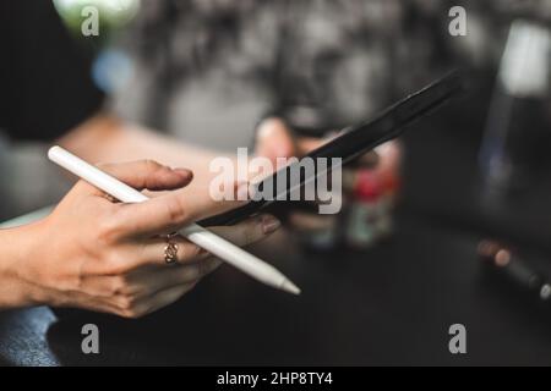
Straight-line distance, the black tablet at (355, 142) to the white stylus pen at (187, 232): 11.3 cm.
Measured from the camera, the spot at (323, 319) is 67.9 cm away.
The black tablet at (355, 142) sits 55.7 cm from the camera.
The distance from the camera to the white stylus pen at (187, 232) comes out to 54.7 cm.
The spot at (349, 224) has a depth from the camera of 82.8 cm.
